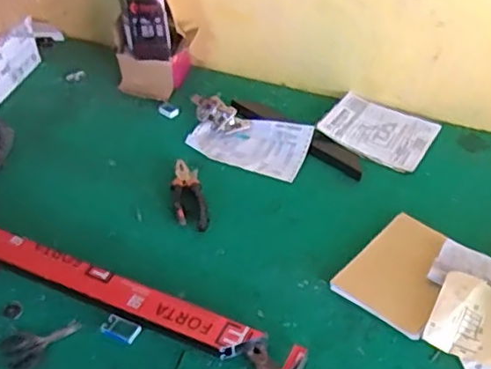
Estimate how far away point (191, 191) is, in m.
1.08
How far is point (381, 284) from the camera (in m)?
0.97
